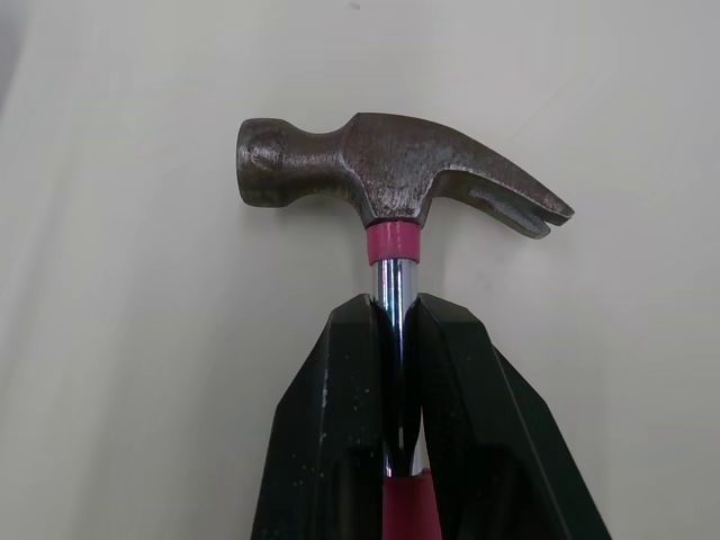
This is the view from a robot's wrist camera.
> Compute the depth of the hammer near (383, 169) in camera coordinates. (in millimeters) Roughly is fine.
approx. 102 millimeters
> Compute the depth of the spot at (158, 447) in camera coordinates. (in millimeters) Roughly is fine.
approx. 110 millimeters
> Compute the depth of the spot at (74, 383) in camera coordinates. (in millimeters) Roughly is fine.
approx. 114 millimeters
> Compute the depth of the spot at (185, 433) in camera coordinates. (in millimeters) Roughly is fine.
approx. 110 millimeters
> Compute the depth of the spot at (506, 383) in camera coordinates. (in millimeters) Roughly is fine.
approx. 64 millimeters
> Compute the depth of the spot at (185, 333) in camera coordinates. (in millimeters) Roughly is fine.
approx. 115 millimeters
